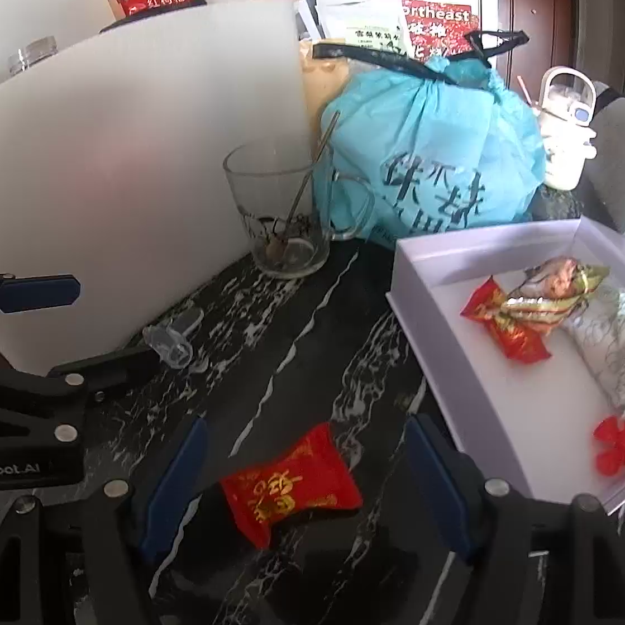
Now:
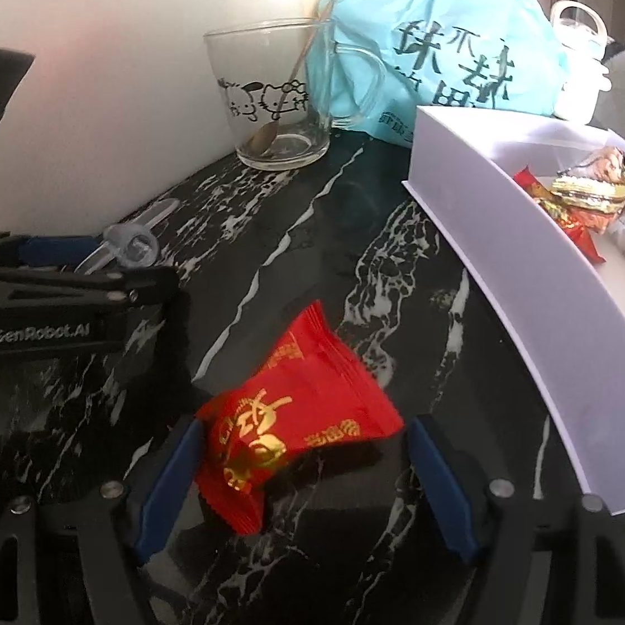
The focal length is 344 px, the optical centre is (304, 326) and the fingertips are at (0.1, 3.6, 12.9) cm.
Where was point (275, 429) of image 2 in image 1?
[291, 493]
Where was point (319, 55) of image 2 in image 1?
[321, 175]
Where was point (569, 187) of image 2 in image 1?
[517, 306]
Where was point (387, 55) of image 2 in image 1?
[376, 185]
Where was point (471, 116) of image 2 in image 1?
[443, 241]
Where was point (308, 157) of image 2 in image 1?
[312, 266]
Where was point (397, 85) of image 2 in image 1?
[386, 206]
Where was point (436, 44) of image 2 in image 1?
[416, 180]
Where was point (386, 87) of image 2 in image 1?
[376, 206]
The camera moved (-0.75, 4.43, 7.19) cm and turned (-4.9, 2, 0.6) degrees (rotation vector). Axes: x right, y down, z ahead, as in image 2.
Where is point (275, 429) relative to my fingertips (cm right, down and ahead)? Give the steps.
Same point in image 1: (291, 493)
Lens distortion: too large to triangulate
Depth: about 9.7 cm
Right of the camera = (x - centre x) * depth / focal length = (275 - 304) * 9.7 / 344 = -0.8 cm
Down from the camera = (y - centre y) * depth / focal length = (429 - 326) * 9.7 / 344 = 2.9 cm
Offset = (right, down, depth) - fingertips = (-0.8, 2.9, 9.7) - (0.1, 3.6, 12.9) = (-0.9, -0.7, -3.2) cm
Between the fingers? maybe
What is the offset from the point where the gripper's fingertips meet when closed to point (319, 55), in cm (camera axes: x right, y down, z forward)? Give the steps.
Same point in image 1: (321, 175)
Lens distortion: too large to triangulate
Depth: about 16.7 cm
Right of the camera: about 0.9 cm
Down from the camera: about -17.1 cm
Offset = (right, down, depth) - fingertips = (0.9, -17.1, 16.7) - (0.1, 3.6, 12.9) = (0.8, -20.7, 3.8) cm
Between the fingers? no
